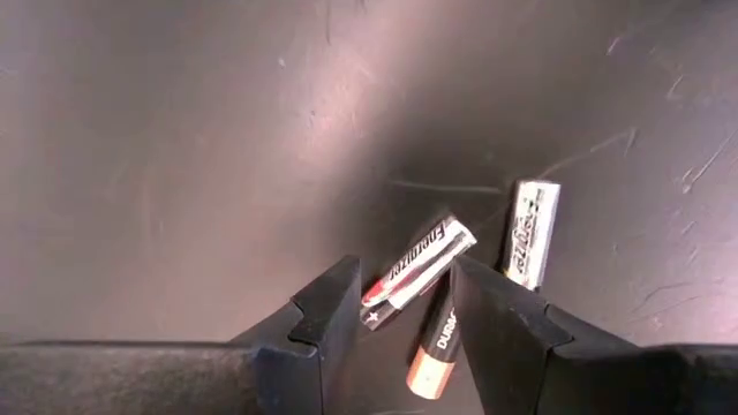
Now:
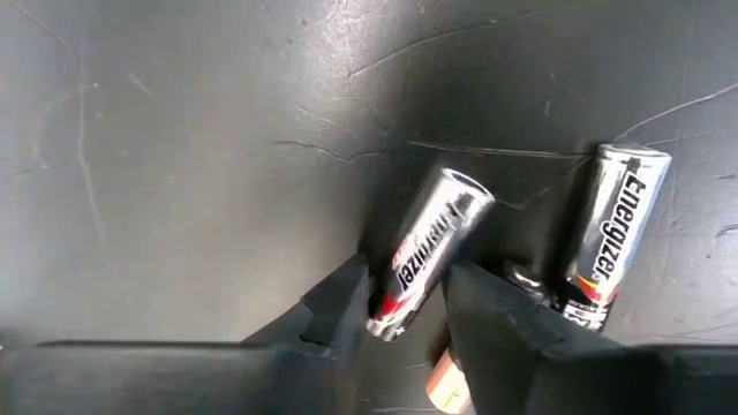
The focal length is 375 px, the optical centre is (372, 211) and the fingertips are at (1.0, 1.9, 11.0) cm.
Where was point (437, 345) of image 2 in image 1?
[415, 347]
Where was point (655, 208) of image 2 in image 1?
[557, 221]
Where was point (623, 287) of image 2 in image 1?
[542, 282]
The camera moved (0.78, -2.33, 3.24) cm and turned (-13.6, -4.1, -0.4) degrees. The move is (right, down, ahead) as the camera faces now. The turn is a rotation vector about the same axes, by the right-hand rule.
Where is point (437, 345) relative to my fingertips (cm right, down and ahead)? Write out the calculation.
Match in image 1: (415, 347)
Lens distortion: small
With the camera's turn undone = (415, 347) rotated by (13.6, 4.1, 0.4) degrees = (439, 254)
Parallax in y = 254 - 345 = -91 px
Pixels from centre = 254 - 211 = 43 px
Depth = (focal length × move down - pixels from centre × move ahead) / parallax = (375 × (-2.33) - 43 × 3.24) / (-91) = (-873.75 - 139.32) / (-91) = -1013.07 / (-91) = 11.1 cm
Right of the camera = (x - centre x) × depth / focal length = (437 - 372) × 11.1 / 375 = 1.9 cm
Down from the camera = (y - centre y) × depth / focal length = (345 - 211) × 11.1 / 375 = 4.0 cm
From the fingertips = (right, down, depth) - fingertips = (1.9, 4.0, 11.1) - (1.0, 1.9, 11.0) = (0.9, 2.1, 0.1) cm
Between the fingers? no
